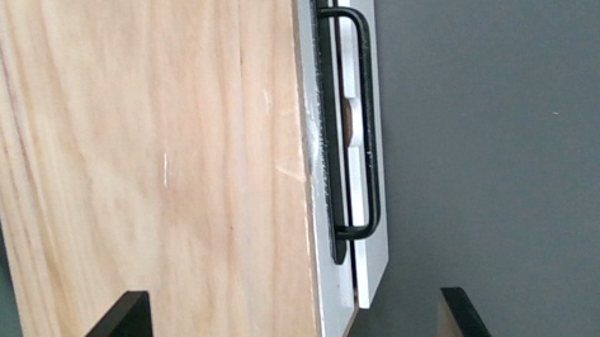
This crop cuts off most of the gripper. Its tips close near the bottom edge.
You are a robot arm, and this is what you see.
how far left-right is the handle at pixel [371, 131] relative to the hand
(1) 4.3 cm to the left (2) 4.3 cm to the right
-> (2)
Vertical offset of the handle at pixel [371, 131] w.r.t. gripper axis, gripper frame.
(1) 4.7 cm down (2) 4.7 cm up
-> (2)
